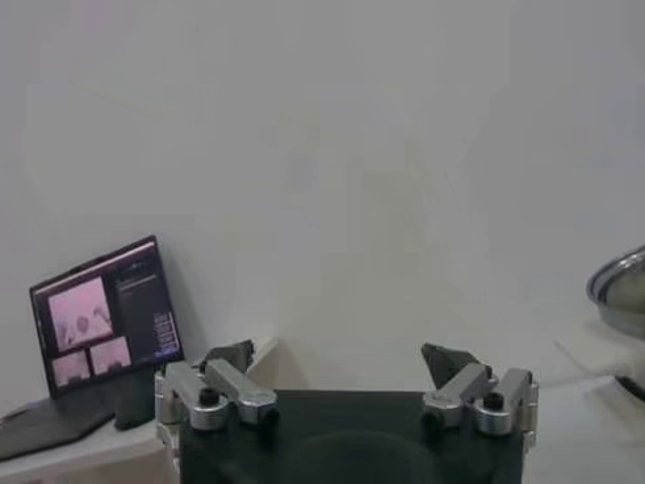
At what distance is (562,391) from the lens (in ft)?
2.100

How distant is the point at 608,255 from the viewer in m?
0.628

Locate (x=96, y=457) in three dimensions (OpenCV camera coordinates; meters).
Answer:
(-0.278, 0.264, 0.525)

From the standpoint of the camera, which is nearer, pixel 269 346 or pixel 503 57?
pixel 503 57

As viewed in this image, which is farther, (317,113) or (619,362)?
(317,113)

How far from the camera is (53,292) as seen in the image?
950mm

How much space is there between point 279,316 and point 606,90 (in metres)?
0.630

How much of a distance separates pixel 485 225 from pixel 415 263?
125 millimetres

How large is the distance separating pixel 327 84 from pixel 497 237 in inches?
14.83

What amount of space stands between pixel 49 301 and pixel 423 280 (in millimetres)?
815

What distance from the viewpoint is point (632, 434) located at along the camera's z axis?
1.069 ft

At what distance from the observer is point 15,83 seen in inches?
37.47

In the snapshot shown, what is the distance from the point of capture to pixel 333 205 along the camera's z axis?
75.4cm

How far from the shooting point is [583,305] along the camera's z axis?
0.644 m

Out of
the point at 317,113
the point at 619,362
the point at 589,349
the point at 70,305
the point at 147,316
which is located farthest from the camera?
the point at 70,305

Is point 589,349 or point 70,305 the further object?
point 70,305

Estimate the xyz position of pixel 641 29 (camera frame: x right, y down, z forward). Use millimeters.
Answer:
(437, -290, 587)

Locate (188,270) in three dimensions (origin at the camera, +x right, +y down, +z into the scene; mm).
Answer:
(-267, 56, 858)

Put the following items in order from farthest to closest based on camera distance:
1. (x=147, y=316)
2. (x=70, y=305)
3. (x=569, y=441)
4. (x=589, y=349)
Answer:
(x=70, y=305) → (x=147, y=316) → (x=569, y=441) → (x=589, y=349)

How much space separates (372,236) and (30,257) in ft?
2.613

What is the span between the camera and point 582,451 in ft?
1.672

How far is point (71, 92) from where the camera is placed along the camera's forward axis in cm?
90.7

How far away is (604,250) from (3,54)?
124.7cm
